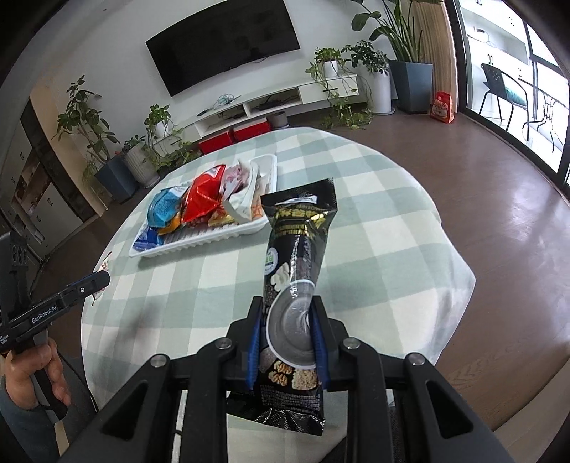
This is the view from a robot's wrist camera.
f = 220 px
The camera's distance to the black snack bag at (298, 271) comes out to 105 mm.
The camera depth at the surface at (380, 248) is 225 mm.
In camera coordinates, the surface at (153, 116) has a depth of 1502 mm.
